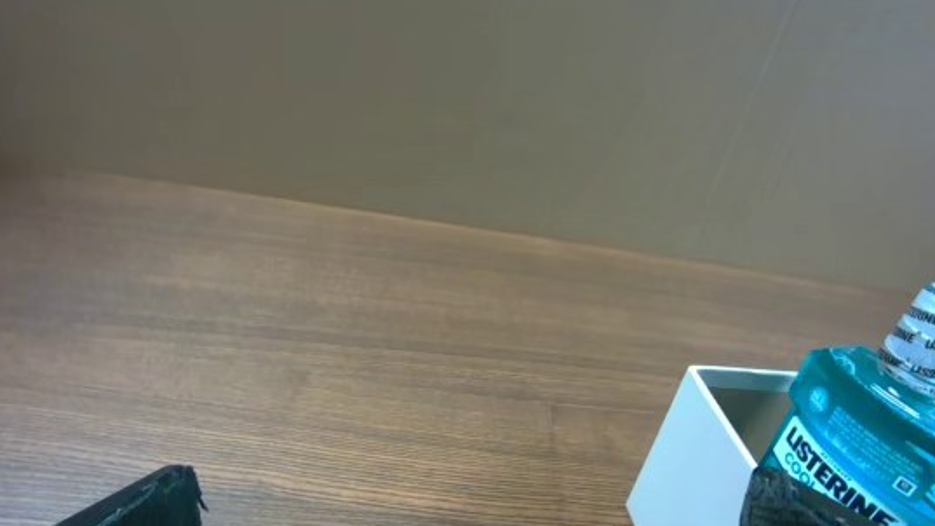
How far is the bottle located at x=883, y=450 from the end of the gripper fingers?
approx. 194 mm
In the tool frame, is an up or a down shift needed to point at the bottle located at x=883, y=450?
down
